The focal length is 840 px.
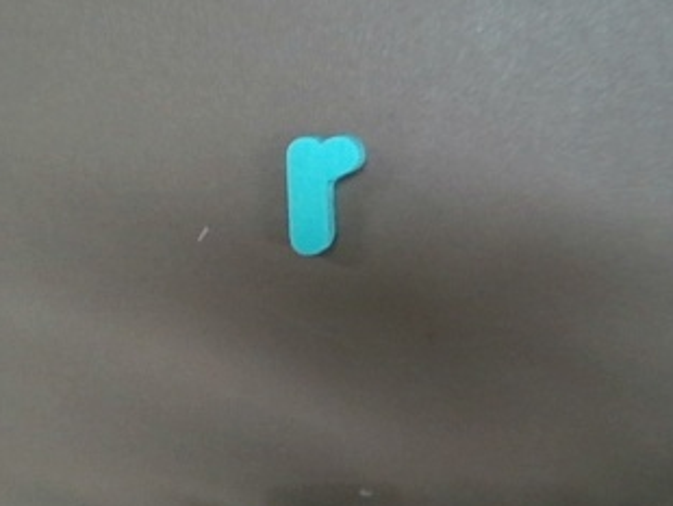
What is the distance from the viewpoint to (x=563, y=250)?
0.603ft

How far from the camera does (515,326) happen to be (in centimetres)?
18.8

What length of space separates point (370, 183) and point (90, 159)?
0.217 feet

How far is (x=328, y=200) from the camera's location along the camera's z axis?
185mm

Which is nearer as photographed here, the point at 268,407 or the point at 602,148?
the point at 602,148

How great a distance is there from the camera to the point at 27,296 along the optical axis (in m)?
0.207

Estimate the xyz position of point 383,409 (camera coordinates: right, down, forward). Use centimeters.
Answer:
(1.1, 3.7, 19.5)

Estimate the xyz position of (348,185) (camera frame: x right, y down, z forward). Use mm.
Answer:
(3, -15, 191)

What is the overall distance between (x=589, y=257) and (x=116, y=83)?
0.374ft

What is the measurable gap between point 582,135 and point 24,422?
15.1 cm

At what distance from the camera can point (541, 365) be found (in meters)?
0.188

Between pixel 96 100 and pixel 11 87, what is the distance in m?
0.021

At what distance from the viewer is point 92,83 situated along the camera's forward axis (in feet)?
0.650

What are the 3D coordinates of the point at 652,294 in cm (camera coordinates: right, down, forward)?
(7.0, 0.9, 18.2)

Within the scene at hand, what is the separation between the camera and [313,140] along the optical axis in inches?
7.21

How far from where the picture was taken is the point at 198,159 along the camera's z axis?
196 millimetres

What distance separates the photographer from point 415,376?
0.634 ft

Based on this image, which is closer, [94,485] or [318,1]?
[318,1]

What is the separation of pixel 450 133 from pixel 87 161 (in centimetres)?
8.4

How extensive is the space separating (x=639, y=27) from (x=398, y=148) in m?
0.057

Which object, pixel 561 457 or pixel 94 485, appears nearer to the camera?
pixel 561 457
